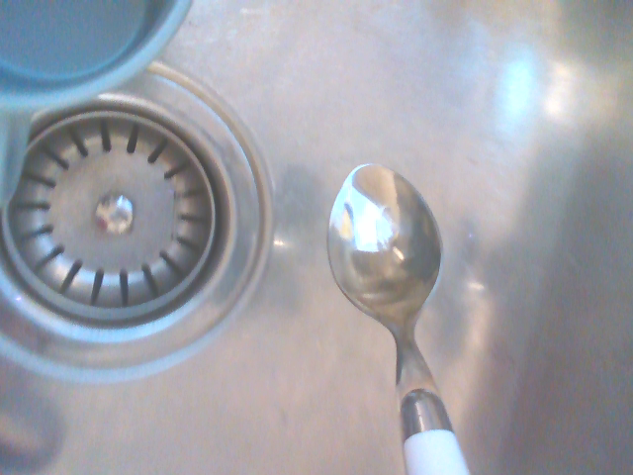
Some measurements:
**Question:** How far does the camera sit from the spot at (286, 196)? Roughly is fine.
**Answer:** 10 in

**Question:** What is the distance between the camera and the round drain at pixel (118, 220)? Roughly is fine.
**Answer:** 10 in

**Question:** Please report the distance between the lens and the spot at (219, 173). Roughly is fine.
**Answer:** 9 in

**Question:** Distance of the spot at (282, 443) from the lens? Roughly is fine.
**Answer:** 10 in

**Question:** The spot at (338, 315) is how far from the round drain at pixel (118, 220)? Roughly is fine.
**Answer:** 4 in

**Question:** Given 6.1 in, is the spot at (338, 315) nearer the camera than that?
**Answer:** No

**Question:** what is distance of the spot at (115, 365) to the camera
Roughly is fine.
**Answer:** 9 in

